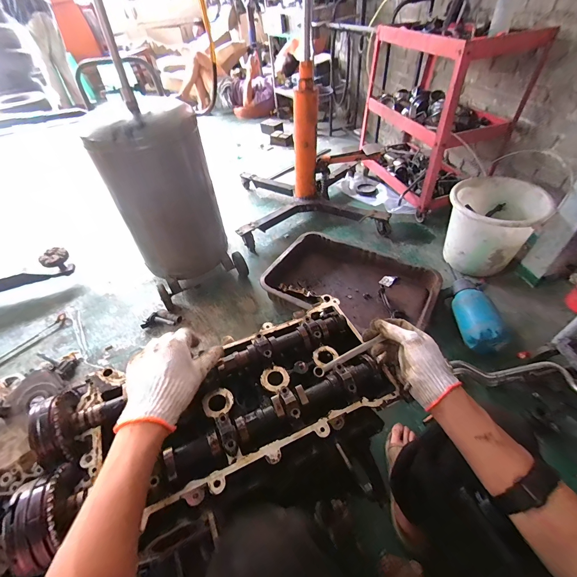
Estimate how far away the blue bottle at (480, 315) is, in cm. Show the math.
Edge pixels: (456, 279), (496, 352)
Physical span ≈ 31.3 cm
Span in the image = √((496 − 456)² + (352 − 279)²) = 83 px
Focal length ≈ 290 px
Depth = focal length × physical span / span in the image = 290 × 31.3 / 83 = 109.4 cm
